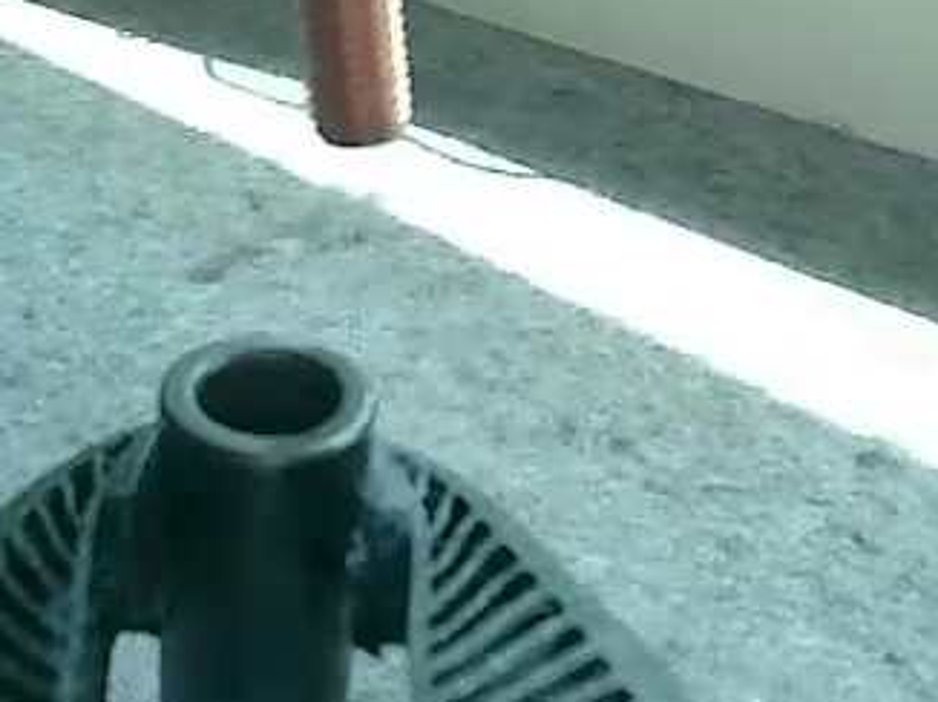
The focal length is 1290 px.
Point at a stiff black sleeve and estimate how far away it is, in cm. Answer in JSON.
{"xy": [263, 519], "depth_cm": 10.9}
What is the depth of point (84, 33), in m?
0.55
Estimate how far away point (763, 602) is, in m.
0.29
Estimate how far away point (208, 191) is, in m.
0.44
